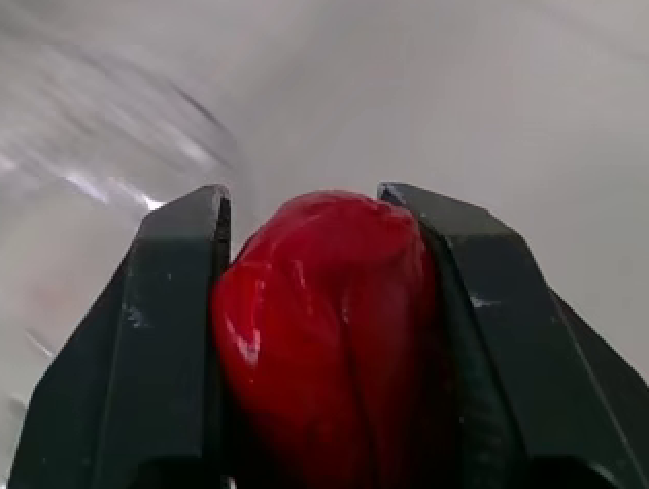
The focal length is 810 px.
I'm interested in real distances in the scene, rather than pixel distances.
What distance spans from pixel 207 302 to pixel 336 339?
1.1 centimetres

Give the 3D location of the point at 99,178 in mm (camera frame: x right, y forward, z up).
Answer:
(-86, 301, 25)

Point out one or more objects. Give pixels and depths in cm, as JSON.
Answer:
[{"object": "single cherry", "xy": [324, 362], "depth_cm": 6.5}]

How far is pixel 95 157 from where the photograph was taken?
0.996 feet

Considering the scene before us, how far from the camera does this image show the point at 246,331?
0.213 ft

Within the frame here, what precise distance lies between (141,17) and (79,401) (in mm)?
296

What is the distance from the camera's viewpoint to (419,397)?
69mm

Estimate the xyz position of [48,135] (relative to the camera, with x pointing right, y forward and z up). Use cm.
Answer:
(-11.1, 31.2, 4.3)

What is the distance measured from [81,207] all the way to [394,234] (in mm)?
247

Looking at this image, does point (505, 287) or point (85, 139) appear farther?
point (85, 139)

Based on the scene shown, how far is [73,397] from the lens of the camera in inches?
2.37

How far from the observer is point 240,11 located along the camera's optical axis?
32.3 cm

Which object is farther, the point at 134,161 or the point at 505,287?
the point at 134,161

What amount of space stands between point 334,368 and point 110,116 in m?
0.27

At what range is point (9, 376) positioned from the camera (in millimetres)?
276

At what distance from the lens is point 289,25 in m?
0.32

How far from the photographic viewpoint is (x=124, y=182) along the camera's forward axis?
29.8 centimetres

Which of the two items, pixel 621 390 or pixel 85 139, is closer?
pixel 621 390
